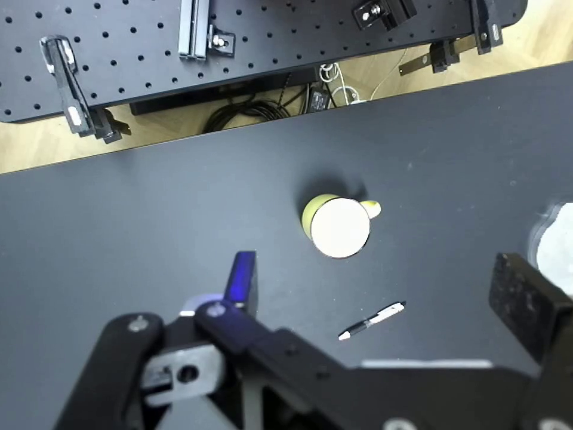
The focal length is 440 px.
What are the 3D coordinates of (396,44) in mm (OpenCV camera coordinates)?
(141, -218, 558)

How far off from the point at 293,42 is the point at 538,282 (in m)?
0.468

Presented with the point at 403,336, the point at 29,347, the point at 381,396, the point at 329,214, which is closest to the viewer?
the point at 381,396

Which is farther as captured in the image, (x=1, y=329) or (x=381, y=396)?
(x=1, y=329)

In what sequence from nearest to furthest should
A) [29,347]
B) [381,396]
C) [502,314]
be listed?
[381,396]
[502,314]
[29,347]

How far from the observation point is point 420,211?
77.8cm

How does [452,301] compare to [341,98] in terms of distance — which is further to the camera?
[341,98]

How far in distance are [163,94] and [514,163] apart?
2.067 feet

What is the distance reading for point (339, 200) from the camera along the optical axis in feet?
2.143

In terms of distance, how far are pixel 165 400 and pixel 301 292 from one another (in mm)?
656

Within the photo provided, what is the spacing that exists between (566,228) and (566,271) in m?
0.086

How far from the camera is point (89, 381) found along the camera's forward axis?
0.090 m

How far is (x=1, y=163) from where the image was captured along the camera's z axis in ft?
4.584

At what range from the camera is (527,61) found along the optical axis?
5.425 feet

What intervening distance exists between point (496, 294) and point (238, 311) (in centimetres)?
9.8

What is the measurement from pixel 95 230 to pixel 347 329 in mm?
459

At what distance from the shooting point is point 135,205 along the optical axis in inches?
27.14

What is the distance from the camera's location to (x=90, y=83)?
503 millimetres

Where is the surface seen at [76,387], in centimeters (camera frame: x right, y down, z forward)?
(-4.2, 3.4, 8.8)

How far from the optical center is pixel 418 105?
0.745 m

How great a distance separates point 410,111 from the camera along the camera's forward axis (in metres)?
0.744

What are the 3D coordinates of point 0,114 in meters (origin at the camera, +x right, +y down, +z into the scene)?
(-0.317, -0.111, 0.493)

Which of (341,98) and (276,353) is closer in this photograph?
(276,353)
